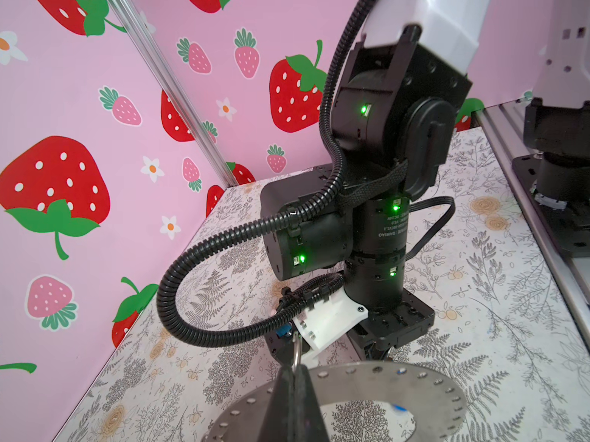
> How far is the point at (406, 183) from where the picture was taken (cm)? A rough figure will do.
17
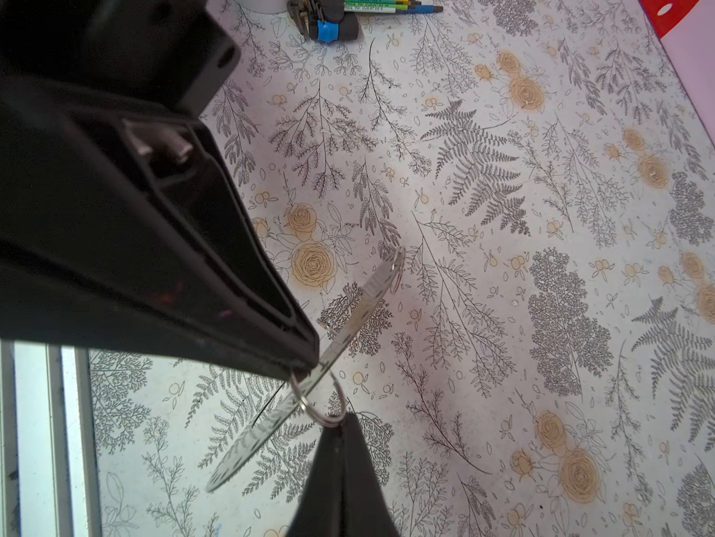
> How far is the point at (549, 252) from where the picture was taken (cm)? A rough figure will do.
32
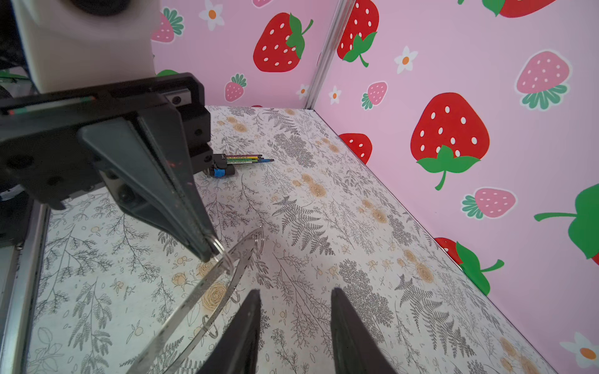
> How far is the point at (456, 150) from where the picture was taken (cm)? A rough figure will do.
51
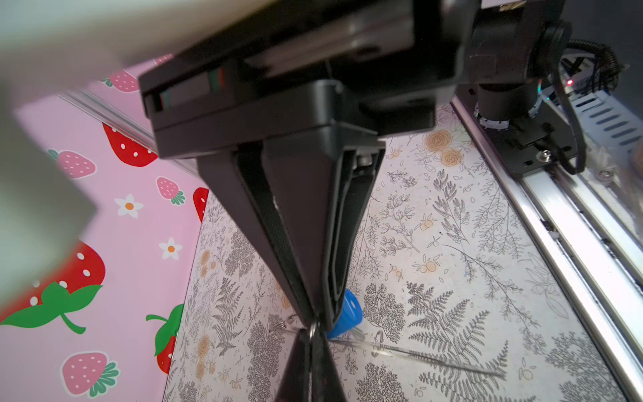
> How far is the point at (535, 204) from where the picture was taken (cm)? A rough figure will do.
28
